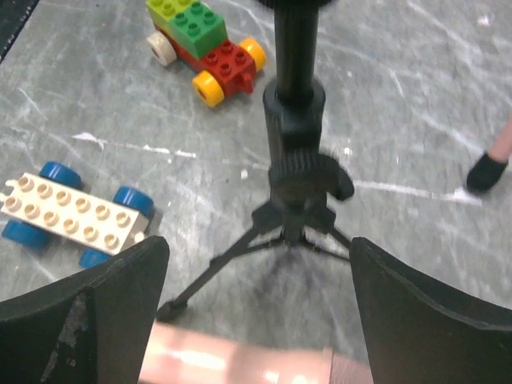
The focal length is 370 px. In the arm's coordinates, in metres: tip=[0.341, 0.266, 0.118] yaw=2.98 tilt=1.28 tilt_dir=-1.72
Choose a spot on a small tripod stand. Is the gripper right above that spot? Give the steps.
Small tripod stand: pixel (306, 175)
Going straight down, the gripper lands at: (269, 292)
Error right in the picture ≈ 0.019 m
Error up in the picture ≈ 0.008 m
Picture right, in the arm's axes = (cos(yaw), sin(yaw)) = (cos(2.98), sin(2.98)) = (-0.987, 0.161)
Picture up, in the arm's axes = (-sin(yaw), cos(yaw)) = (-0.161, -0.987)
Move = error right * picture right + error up * picture up = 0.019 * (-0.987, 0.161) + 0.008 * (-0.161, -0.987) = (-0.020, -0.005) m
Target = tip + move = (0.341, 0.266) + (-0.020, -0.005) = (0.321, 0.261) m
Length of the move = sqrt((-0.020)^2 + (-0.005)^2) = 0.021 m
Lined up (within 0.02 m)? 0.021 >= 0.02, so no
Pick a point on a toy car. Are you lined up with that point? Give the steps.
Toy car: pixel (189, 37)
Going straight down, the gripper lands at: (269, 292)
Error right in the picture ≈ -0.058 m
Error up in the picture ≈ 0.182 m
Picture right, in the arm's axes = (cos(yaw), sin(yaw)) = (cos(2.98), sin(2.98)) = (-0.987, 0.161)
Picture up, in the arm's axes = (-sin(yaw), cos(yaw)) = (-0.161, -0.987)
Move = error right * picture right + error up * picture up = -0.058 * (-0.987, 0.161) + 0.182 * (-0.161, -0.987) = (0.028, -0.189) m
Target = tip + move = (0.341, 0.266) + (0.028, -0.189) = (0.369, 0.077) m
Length of the move = sqrt(0.028^2 + (-0.189)^2) = 0.191 m
Lined up (within 0.02 m)? 0.191 >= 0.02, so no
